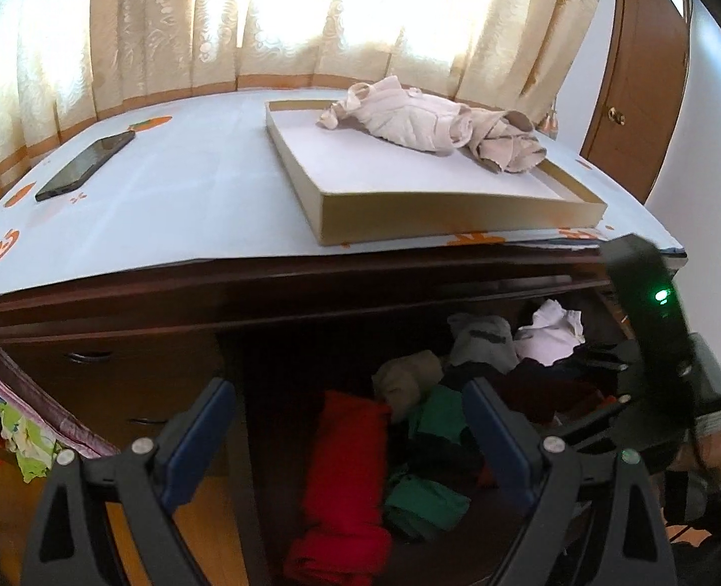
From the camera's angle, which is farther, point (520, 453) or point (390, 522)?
point (390, 522)

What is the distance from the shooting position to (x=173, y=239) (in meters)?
0.14

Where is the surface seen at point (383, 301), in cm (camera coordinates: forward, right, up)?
(18.6, 1.4, -0.5)

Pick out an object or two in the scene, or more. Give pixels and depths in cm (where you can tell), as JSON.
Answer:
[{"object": "shallow cardboard tray", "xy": [406, 206], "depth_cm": 14.8}, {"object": "red roll", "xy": [346, 487], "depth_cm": 16.6}, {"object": "crumpled beige garment", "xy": [432, 120], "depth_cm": 25.2}, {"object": "dark phone", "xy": [85, 165]}]

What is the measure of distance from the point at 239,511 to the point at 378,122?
337mm

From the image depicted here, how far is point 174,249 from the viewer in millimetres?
133

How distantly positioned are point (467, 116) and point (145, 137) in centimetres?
37.2

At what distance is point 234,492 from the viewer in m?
0.13

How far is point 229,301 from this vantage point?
0.482 feet

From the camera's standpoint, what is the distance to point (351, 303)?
0.18 metres

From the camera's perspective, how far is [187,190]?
7.06 inches

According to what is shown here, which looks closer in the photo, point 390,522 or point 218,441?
point 218,441

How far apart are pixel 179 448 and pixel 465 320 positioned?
0.912 feet

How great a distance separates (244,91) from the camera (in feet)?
1.59

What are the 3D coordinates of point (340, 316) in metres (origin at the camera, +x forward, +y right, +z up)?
(0.188, -0.012, -0.015)

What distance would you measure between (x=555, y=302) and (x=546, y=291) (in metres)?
0.14

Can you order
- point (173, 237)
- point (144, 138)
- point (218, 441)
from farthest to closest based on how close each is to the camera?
1. point (144, 138)
2. point (173, 237)
3. point (218, 441)

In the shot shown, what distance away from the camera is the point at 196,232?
0.14m
